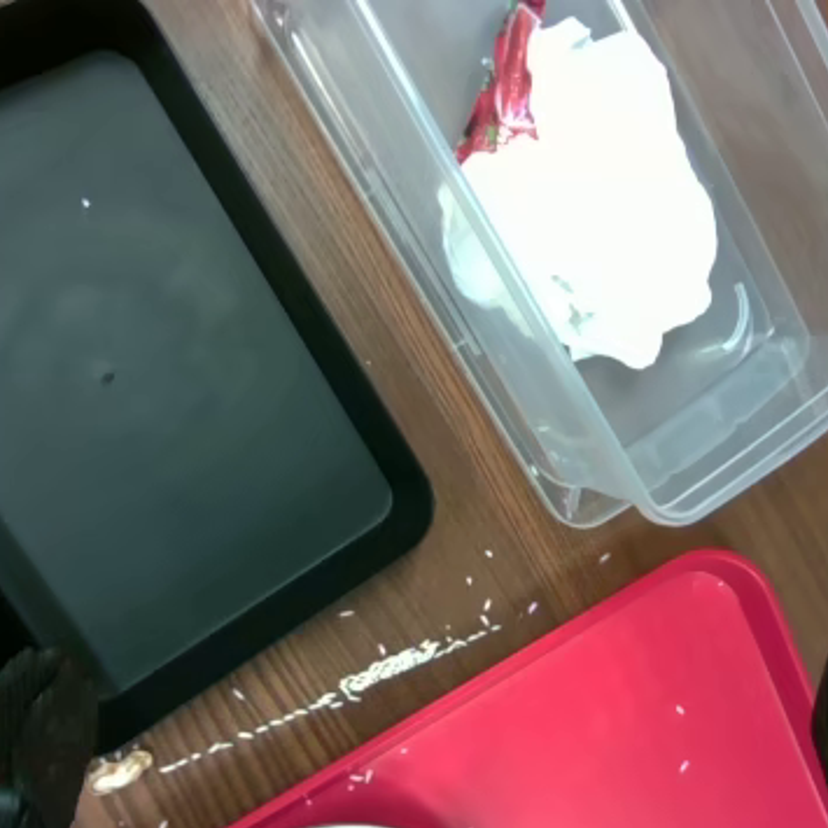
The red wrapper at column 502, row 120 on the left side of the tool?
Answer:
no
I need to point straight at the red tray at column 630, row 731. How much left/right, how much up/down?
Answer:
right by 3.8 in, then down by 10.1 in
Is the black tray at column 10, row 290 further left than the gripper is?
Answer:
yes
